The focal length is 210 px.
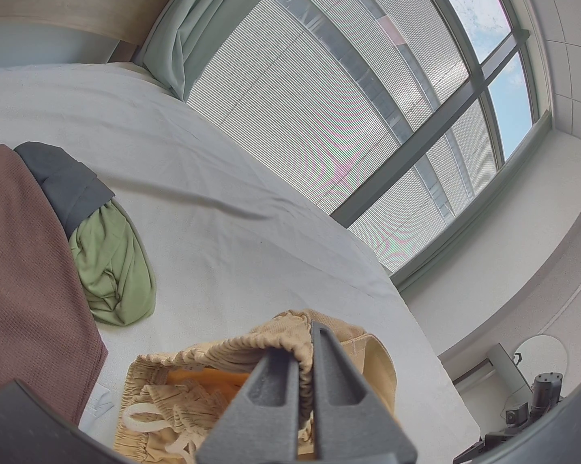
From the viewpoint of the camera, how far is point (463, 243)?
1680 millimetres

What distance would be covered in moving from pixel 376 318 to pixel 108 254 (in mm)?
762

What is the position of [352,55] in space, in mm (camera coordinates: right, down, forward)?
(340, -992, 914)

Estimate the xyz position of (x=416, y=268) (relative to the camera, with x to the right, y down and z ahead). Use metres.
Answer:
(1.209, 0.365, 1.817)

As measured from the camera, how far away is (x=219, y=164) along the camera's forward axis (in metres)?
0.657

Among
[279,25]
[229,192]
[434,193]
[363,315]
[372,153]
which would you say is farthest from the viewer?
[434,193]

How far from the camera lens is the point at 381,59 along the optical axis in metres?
0.949

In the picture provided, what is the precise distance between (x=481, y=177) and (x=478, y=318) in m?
1.336

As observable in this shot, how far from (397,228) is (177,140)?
1.707m

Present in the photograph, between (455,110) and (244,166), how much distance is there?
4.967 ft

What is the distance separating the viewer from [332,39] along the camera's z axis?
846 millimetres

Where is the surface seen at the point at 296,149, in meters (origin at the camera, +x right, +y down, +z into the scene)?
(0.037, -0.501, 1.214)

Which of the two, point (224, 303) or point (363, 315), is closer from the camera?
point (224, 303)

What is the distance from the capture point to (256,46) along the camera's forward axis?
803 mm

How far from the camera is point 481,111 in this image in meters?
1.182

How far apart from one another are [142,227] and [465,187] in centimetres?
232.3

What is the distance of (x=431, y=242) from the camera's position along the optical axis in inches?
69.46

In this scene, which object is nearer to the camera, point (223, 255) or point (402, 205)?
point (223, 255)

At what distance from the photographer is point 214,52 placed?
0.720 metres

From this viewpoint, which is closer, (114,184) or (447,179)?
(114,184)

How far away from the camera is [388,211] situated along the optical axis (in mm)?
1546

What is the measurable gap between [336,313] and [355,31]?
4.509 feet

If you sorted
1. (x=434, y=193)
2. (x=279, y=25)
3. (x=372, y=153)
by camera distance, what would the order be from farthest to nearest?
(x=434, y=193) → (x=372, y=153) → (x=279, y=25)
